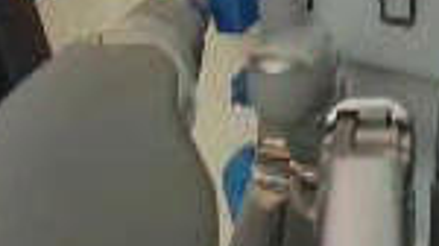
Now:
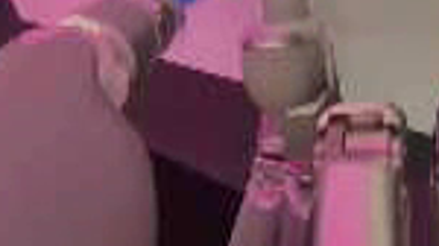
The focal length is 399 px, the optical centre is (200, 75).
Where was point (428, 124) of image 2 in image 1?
out of view
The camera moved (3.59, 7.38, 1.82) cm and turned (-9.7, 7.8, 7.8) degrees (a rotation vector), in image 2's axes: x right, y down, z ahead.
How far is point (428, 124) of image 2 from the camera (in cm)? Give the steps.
Same point in image 1: out of view, so can't triangulate
Depth ≈ 16.8 cm
